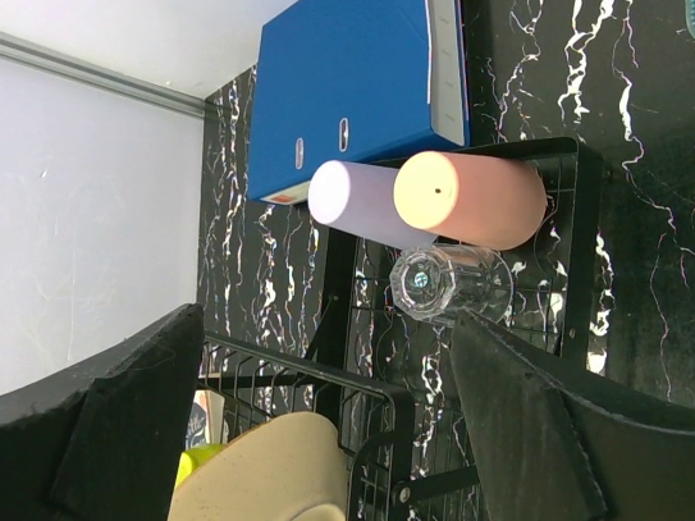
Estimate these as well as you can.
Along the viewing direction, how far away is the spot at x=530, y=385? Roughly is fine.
It's roughly 9 centimeters from the lens.

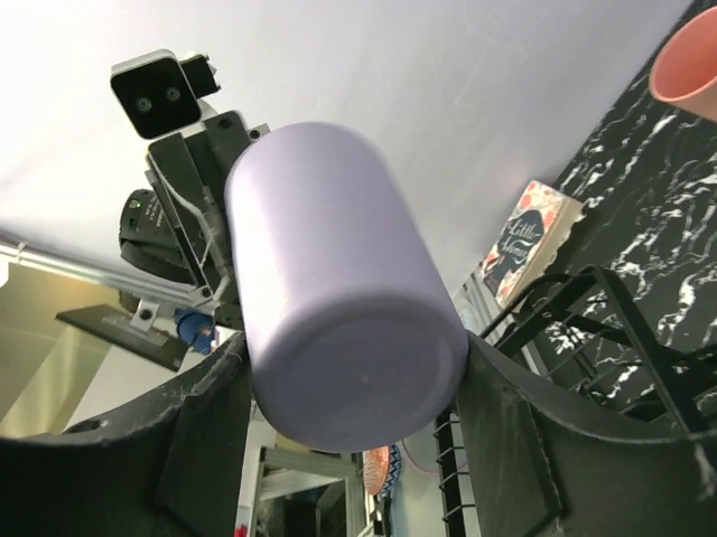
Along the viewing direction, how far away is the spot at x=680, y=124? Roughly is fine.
It's roughly 54 centimeters from the lens.

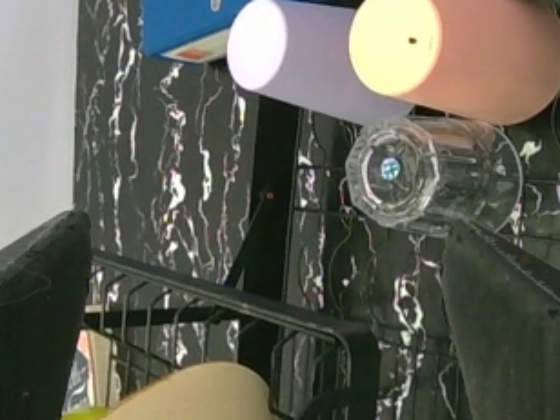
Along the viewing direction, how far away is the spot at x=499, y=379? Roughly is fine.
It's roughly 11 centimeters from the lens.

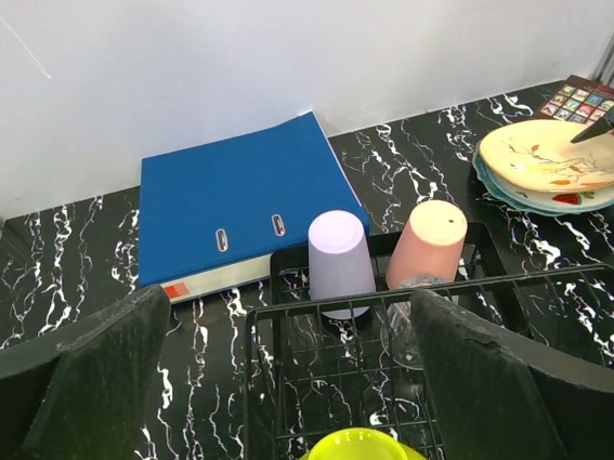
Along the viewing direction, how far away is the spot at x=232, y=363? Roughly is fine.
It's roughly 54 centimeters from the lens.

